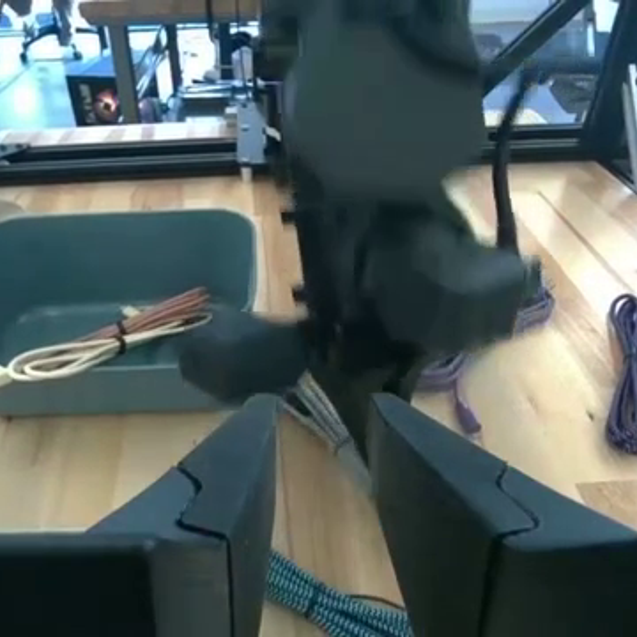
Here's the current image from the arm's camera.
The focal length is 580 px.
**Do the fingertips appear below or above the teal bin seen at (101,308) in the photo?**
below

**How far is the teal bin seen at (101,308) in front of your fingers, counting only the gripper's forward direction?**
around 0.344 m

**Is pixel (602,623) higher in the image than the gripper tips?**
no

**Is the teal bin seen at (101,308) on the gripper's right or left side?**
left

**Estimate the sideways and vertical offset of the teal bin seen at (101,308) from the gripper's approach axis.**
left by 0.150 m, then down by 0.091 m

